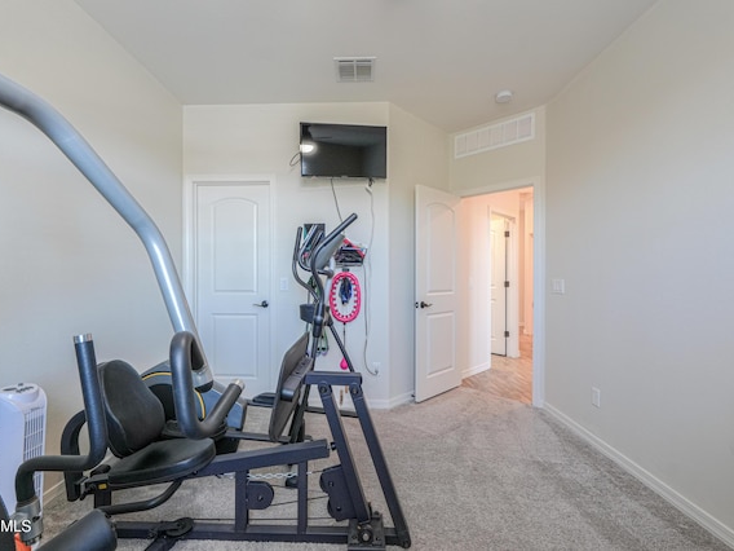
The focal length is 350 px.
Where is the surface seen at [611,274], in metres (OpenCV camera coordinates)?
(1.66, 0.00, 2.44)

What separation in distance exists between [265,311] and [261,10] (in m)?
2.33

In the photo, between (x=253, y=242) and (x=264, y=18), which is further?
(x=253, y=242)

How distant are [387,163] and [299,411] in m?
2.25

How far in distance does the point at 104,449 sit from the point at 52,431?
4.61 ft

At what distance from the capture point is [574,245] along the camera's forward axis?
2830 millimetres

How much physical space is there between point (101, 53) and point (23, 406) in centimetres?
217

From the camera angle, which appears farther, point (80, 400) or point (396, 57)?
point (396, 57)

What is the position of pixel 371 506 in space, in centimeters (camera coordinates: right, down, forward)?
(2, 118, 177)

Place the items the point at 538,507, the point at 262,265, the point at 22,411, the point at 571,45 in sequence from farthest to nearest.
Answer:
the point at 262,265 > the point at 571,45 > the point at 538,507 > the point at 22,411

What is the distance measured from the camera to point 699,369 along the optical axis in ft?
5.99

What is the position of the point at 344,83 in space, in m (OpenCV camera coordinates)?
(-0.20, -1.60, 2.88)

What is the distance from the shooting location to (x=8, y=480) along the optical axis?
1338mm

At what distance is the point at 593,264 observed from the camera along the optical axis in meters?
2.62

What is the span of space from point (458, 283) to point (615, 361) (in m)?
1.65

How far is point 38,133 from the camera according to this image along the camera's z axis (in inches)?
67.6

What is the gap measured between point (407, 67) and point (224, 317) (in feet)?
8.84

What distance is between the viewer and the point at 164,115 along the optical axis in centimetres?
289

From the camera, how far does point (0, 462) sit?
1.35 m

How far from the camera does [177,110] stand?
10.2 feet

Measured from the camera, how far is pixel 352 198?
3.23 meters

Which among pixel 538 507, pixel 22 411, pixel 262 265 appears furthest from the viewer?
pixel 262 265

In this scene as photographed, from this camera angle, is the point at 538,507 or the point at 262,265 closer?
the point at 538,507
